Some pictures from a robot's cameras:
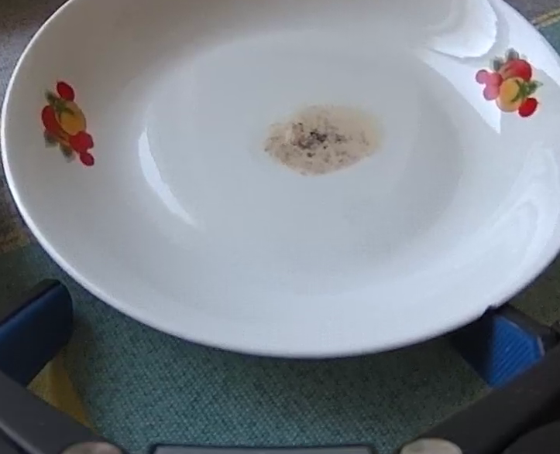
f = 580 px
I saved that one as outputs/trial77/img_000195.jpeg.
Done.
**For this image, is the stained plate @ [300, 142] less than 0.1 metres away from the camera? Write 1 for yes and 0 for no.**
0

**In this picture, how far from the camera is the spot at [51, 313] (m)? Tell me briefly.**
Around 0.129 metres.

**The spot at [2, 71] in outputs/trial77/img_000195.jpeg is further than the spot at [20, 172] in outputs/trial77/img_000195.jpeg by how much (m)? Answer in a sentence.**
The spot at [2, 71] in outputs/trial77/img_000195.jpeg sits 0.073 metres further back.

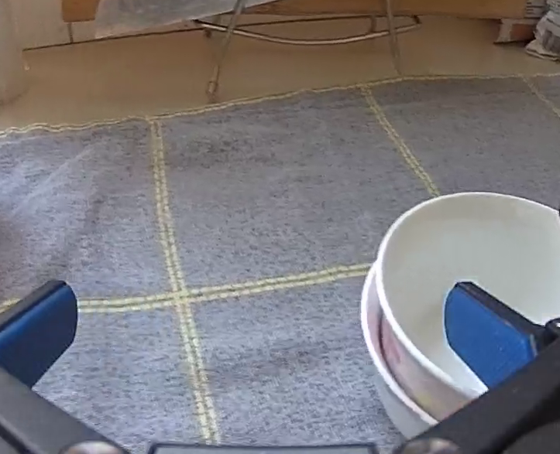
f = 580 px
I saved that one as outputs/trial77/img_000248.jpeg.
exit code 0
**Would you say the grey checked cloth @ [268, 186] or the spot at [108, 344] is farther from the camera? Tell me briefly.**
Probably the grey checked cloth @ [268, 186].

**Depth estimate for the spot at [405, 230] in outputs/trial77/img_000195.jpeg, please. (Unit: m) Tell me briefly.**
Somewhere near 0.170 metres.

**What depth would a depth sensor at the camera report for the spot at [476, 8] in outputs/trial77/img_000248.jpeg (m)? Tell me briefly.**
0.407 metres from the camera.

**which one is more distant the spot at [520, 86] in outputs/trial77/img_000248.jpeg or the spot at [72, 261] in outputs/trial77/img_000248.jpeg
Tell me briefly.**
The spot at [520, 86] in outputs/trial77/img_000248.jpeg.

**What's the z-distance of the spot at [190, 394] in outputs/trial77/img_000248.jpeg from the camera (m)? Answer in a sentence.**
It's about 0.232 metres away.

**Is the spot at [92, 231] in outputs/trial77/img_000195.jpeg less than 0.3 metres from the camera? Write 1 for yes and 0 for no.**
1

